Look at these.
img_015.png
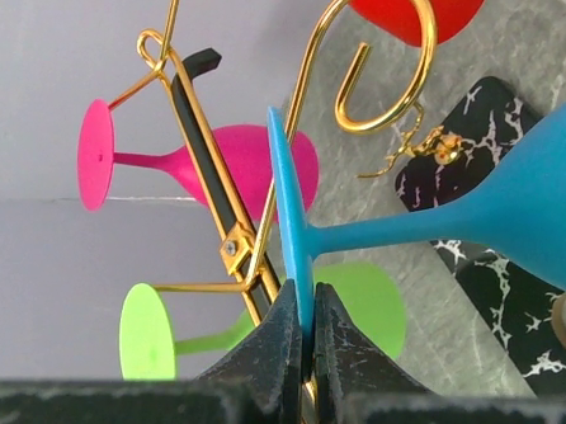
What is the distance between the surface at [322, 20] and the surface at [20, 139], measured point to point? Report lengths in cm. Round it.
about 47 cm

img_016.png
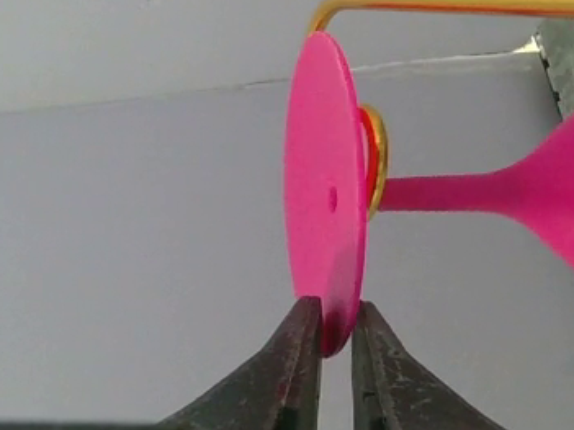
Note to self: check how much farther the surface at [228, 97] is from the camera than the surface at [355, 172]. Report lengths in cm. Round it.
about 35 cm

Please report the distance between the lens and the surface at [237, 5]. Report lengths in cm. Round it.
about 39 cm

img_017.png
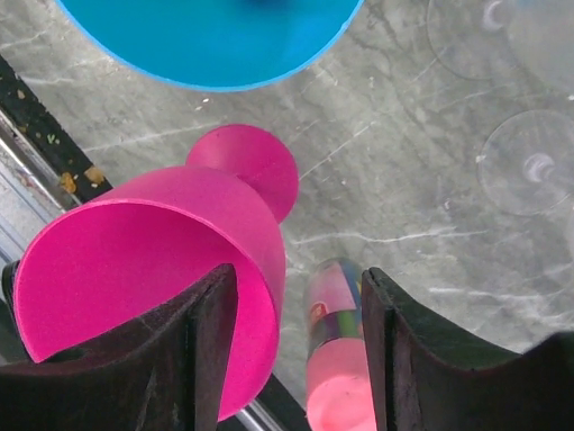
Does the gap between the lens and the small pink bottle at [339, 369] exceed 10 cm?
yes

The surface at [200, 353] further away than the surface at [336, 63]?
no

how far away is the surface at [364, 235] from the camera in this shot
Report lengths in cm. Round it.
about 30 cm

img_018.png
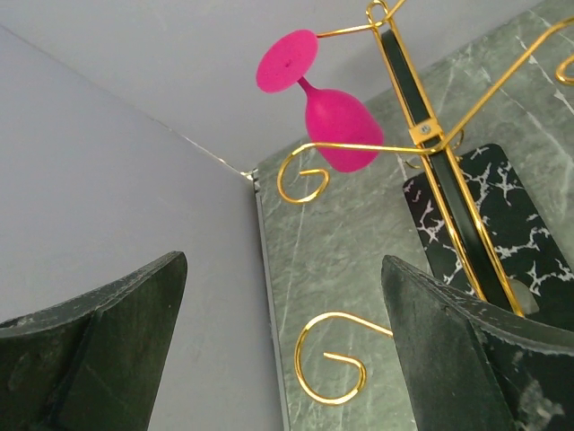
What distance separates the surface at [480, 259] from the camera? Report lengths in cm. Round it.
about 21 cm

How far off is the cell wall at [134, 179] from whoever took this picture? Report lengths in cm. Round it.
about 51 cm

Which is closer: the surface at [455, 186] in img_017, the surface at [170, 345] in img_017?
the surface at [170, 345] in img_017

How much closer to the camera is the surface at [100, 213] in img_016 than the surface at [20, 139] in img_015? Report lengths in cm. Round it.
12 cm

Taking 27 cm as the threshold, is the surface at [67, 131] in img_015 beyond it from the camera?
yes

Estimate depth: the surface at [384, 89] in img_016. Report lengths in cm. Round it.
about 50 cm

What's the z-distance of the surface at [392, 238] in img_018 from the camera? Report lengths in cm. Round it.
about 53 cm

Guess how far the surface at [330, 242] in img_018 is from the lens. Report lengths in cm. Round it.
about 59 cm

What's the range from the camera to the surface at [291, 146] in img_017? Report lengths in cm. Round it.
about 28 cm

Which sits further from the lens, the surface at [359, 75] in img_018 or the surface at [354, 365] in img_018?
the surface at [359, 75] in img_018

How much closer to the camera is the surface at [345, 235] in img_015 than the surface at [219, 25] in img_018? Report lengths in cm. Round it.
35 cm

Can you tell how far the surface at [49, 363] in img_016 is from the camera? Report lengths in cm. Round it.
about 40 cm

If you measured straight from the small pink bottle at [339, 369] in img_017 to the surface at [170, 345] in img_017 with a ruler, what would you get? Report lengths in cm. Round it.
about 14 cm

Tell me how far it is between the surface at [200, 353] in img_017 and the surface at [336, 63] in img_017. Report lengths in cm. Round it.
about 21 cm

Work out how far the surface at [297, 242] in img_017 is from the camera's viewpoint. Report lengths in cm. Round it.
about 31 cm

